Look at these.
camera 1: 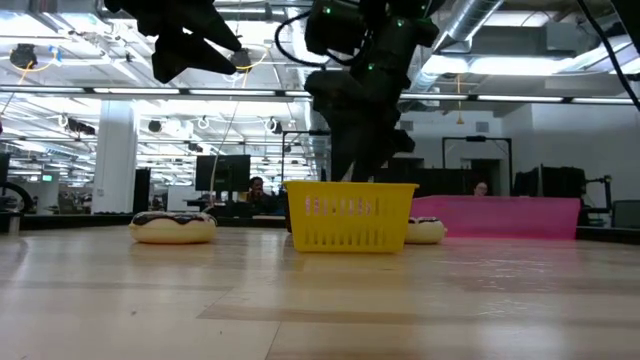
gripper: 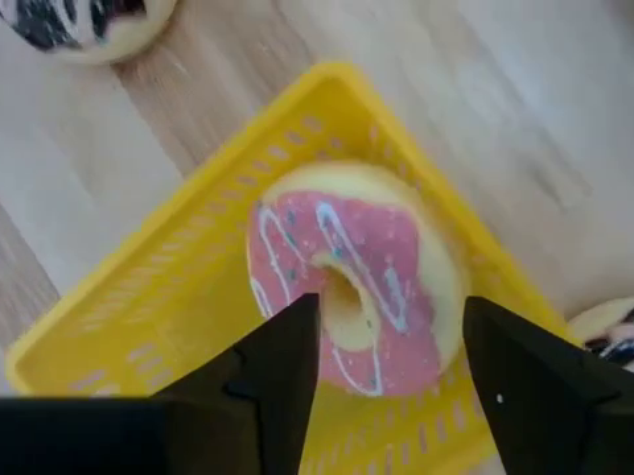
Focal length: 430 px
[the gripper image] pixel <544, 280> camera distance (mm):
158
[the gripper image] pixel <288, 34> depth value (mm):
178
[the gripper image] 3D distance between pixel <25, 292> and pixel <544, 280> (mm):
241
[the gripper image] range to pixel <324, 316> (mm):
137
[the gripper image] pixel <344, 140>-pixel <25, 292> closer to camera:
pixel <344, 140>
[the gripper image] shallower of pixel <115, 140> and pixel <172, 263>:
pixel <172, 263>
